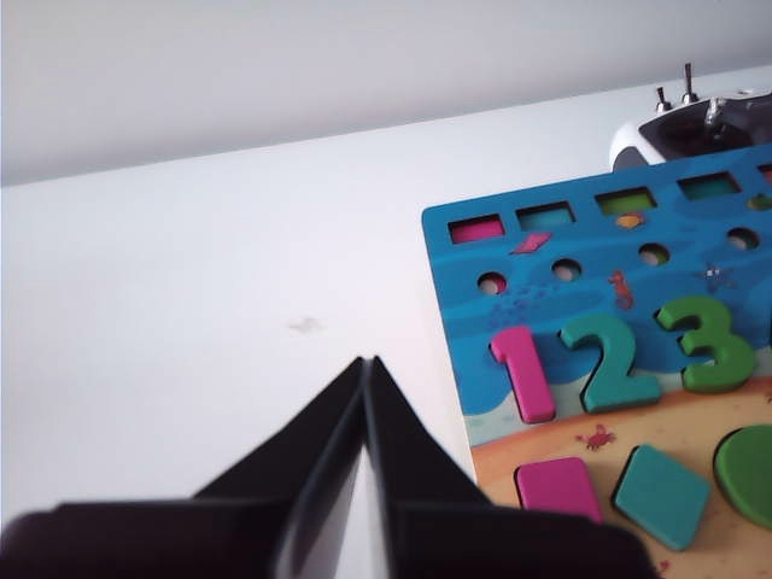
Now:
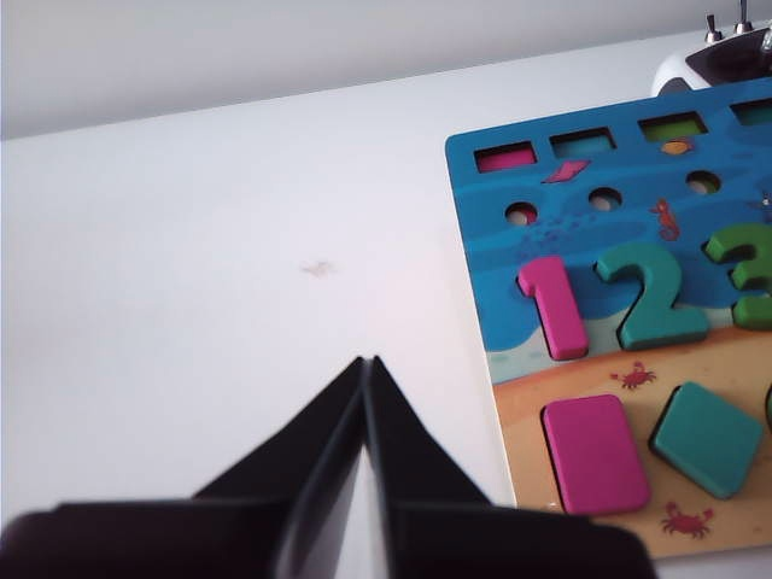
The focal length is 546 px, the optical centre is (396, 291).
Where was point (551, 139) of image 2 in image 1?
[517, 212]
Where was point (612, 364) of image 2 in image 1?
[576, 427]
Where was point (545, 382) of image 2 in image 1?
[518, 445]
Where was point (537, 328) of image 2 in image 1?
[509, 393]
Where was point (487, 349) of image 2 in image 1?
[465, 413]
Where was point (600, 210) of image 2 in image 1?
[562, 280]
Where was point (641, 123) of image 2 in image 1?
[597, 197]
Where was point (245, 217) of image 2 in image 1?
[231, 275]
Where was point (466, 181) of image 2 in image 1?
[441, 252]
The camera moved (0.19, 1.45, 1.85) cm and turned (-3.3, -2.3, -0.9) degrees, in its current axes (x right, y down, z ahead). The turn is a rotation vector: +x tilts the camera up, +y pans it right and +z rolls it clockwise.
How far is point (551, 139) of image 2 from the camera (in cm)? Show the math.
Same point in image 1: (517, 212)
Lens distortion: small
Without the rotation = (517, 212) rotated by (3.3, 2.3, 0.9) degrees = (543, 181)
Parallax in y = 181 - 139 = 42 px
Pixels from centre = 181 - 291 = -110 px
Depth = (focal length × move down - pixels from centre × move ahead) / parallax = (546 × 1.45 - (-110) × 1.85) / 42 = (791.7 - (-203.5)) / 42 = 995.2 / 42 = 23.7 cm
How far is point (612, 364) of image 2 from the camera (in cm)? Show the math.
Same point in image 1: (576, 427)
Lens distortion: small
Without the rotation = (576, 427) rotated by (3.3, 2.3, 0.9) degrees = (596, 399)
Parallax in y = 399 - 364 = 35 px
Pixels from centre = 399 - 291 = 108 px
Depth = (focal length × move down - pixels from centre × move ahead) / parallax = (546 × 1.45 - 108 × 1.85) / 35 = (791.7 - 199.8) / 35 = 591.9 / 35 = 16.9 cm
